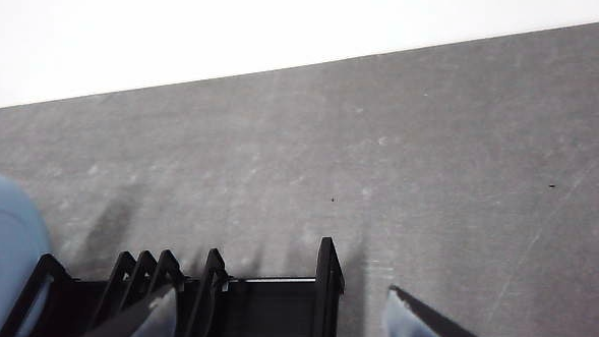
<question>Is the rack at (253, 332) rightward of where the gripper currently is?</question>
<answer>No.</answer>
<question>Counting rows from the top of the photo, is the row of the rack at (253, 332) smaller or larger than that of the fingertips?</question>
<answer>Larger.</answer>
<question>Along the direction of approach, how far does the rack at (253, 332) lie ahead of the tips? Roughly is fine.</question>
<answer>Approximately 25 cm.</answer>
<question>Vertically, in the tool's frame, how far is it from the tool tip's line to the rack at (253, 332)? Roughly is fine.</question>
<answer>Down: 20 cm.</answer>
